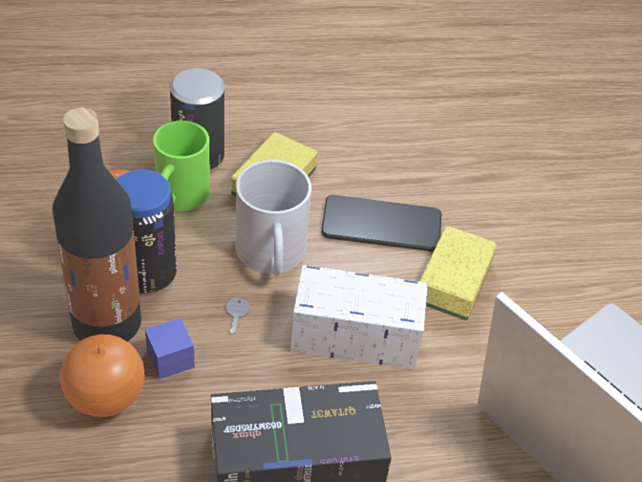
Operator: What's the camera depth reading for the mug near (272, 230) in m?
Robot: 1.199
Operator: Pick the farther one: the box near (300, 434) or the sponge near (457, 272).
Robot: sponge
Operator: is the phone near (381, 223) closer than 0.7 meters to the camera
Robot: no
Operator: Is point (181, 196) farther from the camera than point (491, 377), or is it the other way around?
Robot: point (181, 196)
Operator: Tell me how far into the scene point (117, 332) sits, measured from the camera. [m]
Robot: 1.154
